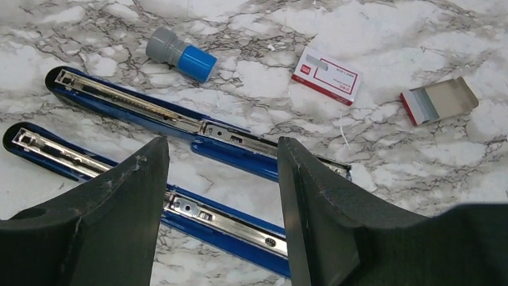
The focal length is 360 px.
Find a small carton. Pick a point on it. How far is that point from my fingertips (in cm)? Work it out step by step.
Where the fingertips would meet: at (224, 145), depth ≈ 14.9 cm
Small carton: at (321, 73), depth ≈ 37.5 cm
Ahead = object depth - fingertip depth = 37.5 - 14.9 = 22.6 cm
Right of the fingertips ≈ 8.9 cm
Down from the fingertips ≈ -4.5 cm
Total distance = √(ahead² + right² + down²) = √(22.6² + 8.9² + (-4.5)²) = 24.7 cm
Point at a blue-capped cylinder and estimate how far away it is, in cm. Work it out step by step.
Pixel: (169, 51)
Edge pixels: (150, 39), (213, 70)
Apparent span = √((213 - 150)² + (70 - 39)²) = 70 px
Actual span ≈ 6.6 cm
Distance from the camera = focal length × actual span / apparent span = 360 × 6.6 / 70 = 33.9 cm
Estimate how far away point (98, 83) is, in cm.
31.5
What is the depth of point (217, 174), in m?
0.327
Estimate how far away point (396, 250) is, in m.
0.048
